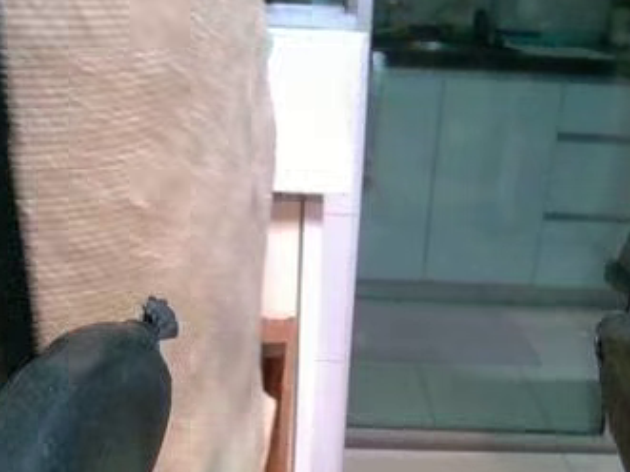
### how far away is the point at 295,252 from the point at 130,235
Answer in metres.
I get 0.582 m.

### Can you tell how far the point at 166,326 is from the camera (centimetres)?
About 13.8 cm from the camera.

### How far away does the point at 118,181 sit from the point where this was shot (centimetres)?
13.1 cm or so.

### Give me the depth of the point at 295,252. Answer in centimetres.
Its depth is about 71.7 cm.

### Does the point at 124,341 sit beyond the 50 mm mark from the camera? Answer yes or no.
Yes

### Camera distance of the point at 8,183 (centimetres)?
Roughly 12.6 cm from the viewpoint.

